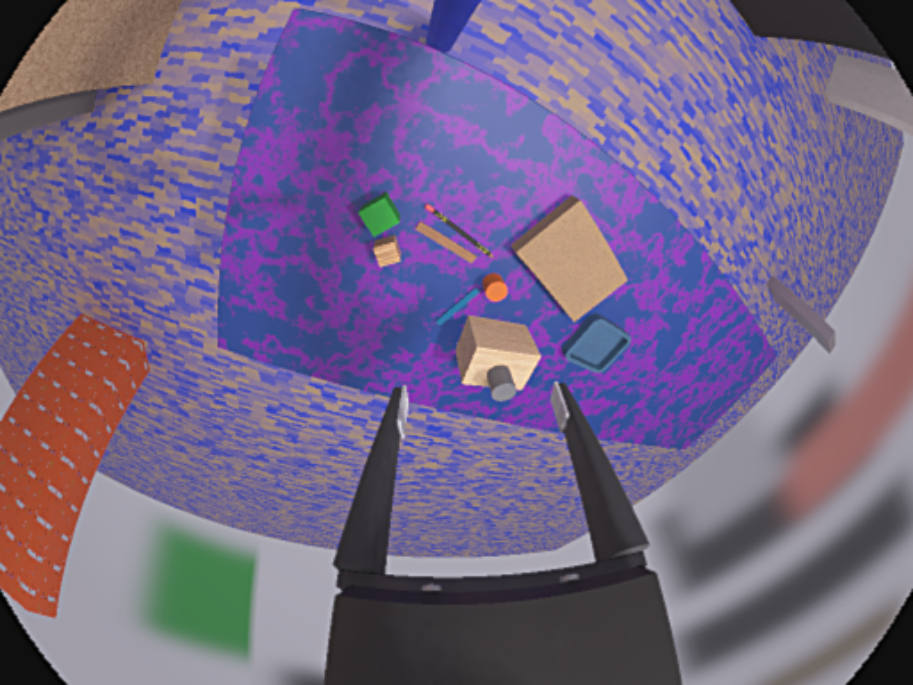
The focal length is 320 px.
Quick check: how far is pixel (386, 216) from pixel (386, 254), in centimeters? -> roughly 5.2 cm
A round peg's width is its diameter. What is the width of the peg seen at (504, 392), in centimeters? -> roughly 3.6 cm
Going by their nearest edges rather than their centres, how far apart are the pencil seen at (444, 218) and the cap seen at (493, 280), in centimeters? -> roughly 2.5 cm
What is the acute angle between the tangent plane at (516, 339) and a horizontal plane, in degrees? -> roughly 90 deg
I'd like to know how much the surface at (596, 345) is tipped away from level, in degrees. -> roughly 1 deg
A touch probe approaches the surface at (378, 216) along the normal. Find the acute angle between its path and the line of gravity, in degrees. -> roughly 1 deg
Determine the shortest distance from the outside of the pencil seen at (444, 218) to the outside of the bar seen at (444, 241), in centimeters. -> roughly 1.0 cm
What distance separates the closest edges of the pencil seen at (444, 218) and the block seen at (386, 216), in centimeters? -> roughly 3.2 cm
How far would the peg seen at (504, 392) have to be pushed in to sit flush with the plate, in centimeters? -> roughly 3.8 cm
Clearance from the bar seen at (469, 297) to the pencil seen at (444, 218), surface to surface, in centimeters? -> roughly 5.2 cm
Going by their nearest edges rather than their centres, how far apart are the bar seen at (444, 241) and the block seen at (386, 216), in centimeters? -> roughly 2.6 cm
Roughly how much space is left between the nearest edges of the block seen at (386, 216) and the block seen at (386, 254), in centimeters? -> roughly 1.6 cm
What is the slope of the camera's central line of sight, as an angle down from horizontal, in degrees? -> roughly 50 deg
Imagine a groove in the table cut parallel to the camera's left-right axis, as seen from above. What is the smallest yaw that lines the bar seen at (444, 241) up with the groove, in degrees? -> roughly 36 deg
